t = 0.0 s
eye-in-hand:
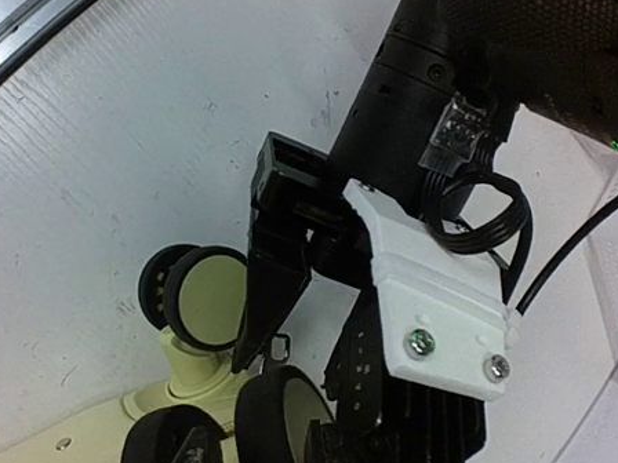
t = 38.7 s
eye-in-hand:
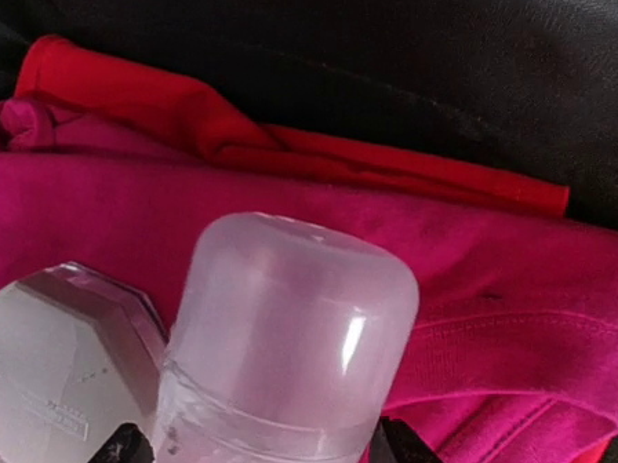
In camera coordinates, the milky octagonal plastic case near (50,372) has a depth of 10.4 cm.
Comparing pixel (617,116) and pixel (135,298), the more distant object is pixel (135,298).
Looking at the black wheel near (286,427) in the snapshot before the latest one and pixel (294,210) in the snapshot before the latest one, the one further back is pixel (294,210) in the snapshot before the latest one.
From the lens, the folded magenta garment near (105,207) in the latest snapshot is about 12.2 cm away.
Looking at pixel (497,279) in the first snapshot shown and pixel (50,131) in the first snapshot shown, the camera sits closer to pixel (497,279) in the first snapshot shown.
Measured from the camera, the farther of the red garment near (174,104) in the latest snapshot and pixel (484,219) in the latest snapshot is the red garment near (174,104) in the latest snapshot.
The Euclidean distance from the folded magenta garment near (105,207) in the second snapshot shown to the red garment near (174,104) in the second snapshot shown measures 4.0 cm.
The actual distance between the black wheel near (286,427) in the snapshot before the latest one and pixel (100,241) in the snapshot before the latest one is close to 19.0 cm.
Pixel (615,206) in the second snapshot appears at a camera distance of 11.2 cm.
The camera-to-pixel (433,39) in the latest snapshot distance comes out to 8.9 cm.
